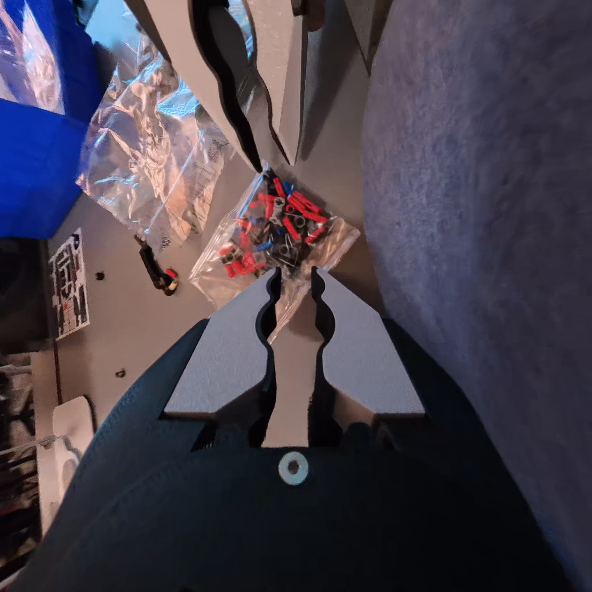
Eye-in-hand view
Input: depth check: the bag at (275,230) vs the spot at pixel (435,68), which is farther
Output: Probably the bag at (275,230).
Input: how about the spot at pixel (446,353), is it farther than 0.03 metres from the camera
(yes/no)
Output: yes
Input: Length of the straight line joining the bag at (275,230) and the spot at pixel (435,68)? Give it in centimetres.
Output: Just about 11.2 centimetres.
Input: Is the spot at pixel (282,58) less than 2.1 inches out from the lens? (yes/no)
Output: no
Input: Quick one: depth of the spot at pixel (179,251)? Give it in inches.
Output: Depth: 9.5 inches.
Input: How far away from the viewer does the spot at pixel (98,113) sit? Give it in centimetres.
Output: Maybe 25.8 centimetres.
